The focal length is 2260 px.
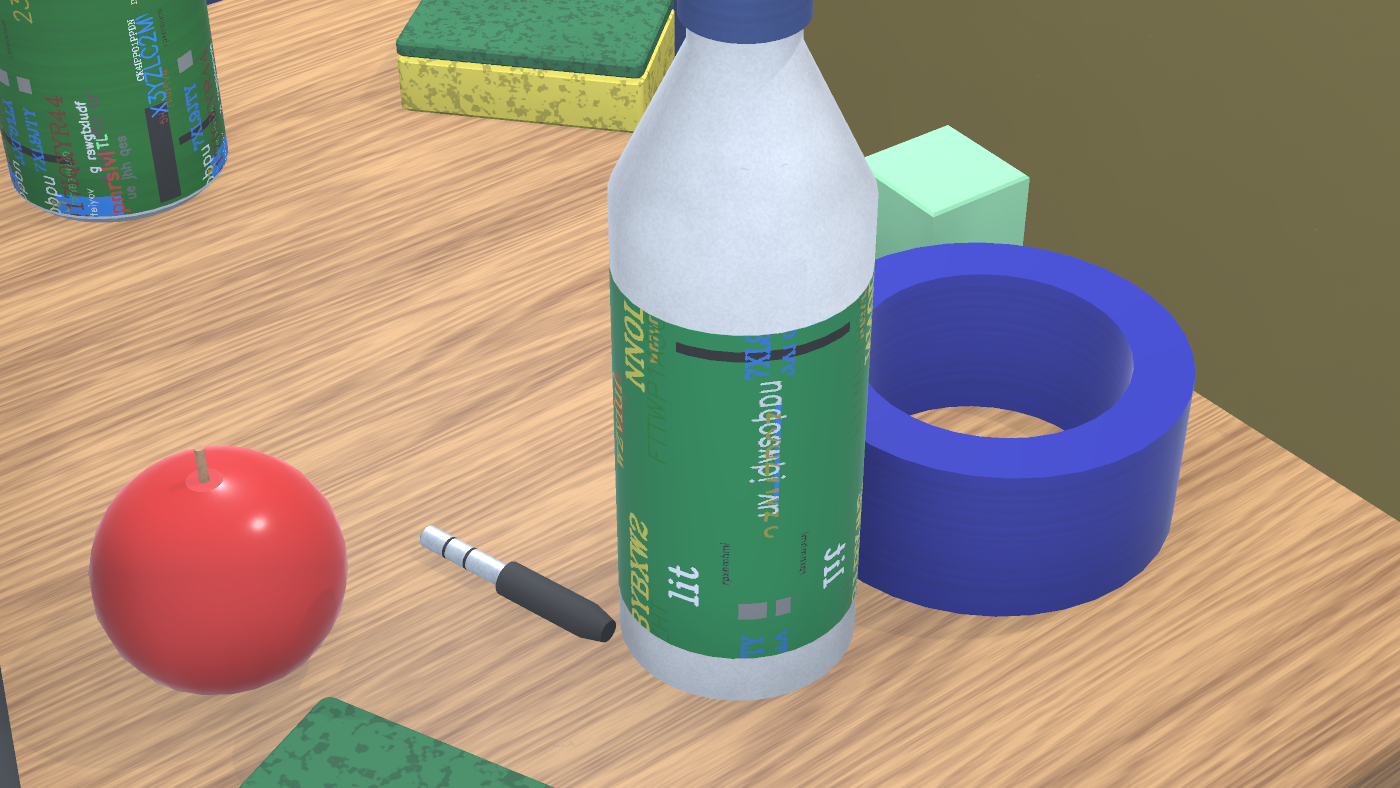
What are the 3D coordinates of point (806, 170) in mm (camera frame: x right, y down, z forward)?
(24, -49, 499)

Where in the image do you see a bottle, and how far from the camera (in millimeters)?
(740, 359), 515 millimeters

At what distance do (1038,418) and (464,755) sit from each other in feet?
0.740

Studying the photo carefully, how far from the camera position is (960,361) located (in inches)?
26.35

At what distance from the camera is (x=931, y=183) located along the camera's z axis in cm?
70.6

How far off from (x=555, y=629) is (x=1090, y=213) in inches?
18.27

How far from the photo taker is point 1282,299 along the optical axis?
0.917 m

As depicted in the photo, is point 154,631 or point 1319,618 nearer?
point 154,631

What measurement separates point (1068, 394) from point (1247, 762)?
0.138 metres

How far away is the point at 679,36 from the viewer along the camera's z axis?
2.816 m

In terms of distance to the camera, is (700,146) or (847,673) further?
(847,673)

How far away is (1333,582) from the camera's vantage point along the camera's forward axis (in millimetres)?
617

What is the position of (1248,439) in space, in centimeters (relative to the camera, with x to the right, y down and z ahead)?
(16.2, 1.3, 66.7)

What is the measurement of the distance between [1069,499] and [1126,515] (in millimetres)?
23

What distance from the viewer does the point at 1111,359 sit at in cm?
63.8

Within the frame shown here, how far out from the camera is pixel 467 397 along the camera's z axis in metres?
0.683

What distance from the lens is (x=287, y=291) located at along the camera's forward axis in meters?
0.728

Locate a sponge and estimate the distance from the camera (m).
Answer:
[537, 60], 0.794 m

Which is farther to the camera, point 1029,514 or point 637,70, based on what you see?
point 637,70
